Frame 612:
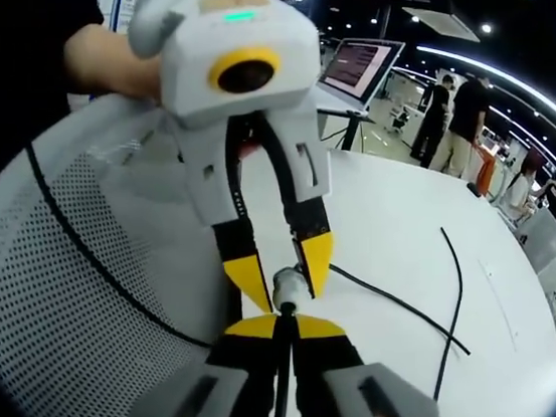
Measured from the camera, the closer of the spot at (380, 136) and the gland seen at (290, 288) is the gland seen at (290, 288).
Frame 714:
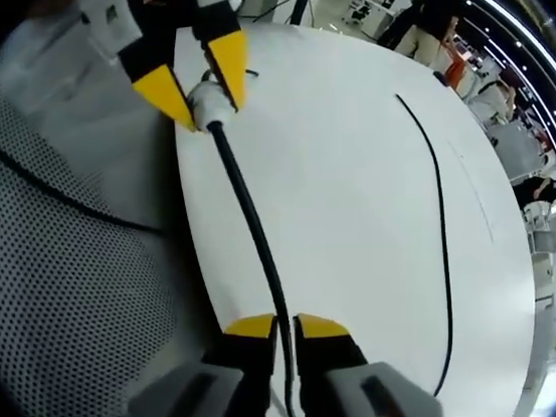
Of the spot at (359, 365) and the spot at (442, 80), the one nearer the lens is the spot at (359, 365).
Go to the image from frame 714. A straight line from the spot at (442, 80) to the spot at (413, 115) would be 64.1 centimetres long.
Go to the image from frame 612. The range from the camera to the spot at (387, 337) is 21.4 centimetres.
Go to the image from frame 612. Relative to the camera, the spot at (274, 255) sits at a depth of 29.6 centimetres.
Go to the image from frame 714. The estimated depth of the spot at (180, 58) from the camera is 28.3 centimetres.
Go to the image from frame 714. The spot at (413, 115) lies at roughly 36.6 centimetres from the camera.
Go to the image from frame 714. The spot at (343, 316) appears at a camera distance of 18.2 centimetres.
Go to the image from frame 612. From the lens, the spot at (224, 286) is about 25.3 centimetres away.
